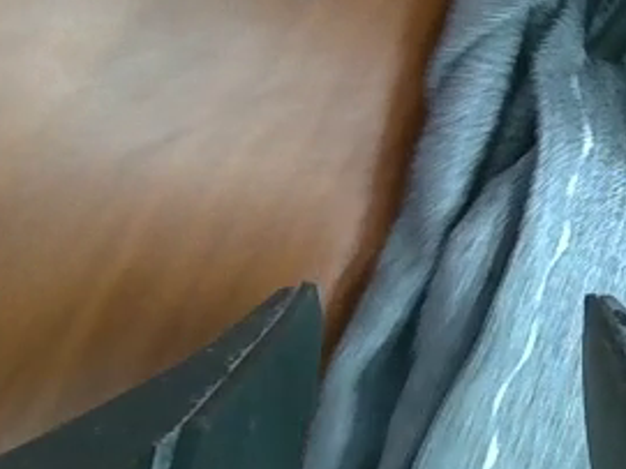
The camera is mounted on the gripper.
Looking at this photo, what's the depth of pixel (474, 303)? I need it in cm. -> 18.0 centimetres
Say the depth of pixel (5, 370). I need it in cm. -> 16.0 centimetres
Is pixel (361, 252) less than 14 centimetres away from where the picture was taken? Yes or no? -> No
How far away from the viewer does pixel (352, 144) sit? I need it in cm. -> 18.4 centimetres
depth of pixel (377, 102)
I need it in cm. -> 18.5 centimetres
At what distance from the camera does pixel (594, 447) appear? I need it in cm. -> 12.5 centimetres
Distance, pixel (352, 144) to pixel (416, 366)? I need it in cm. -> 4.7 centimetres
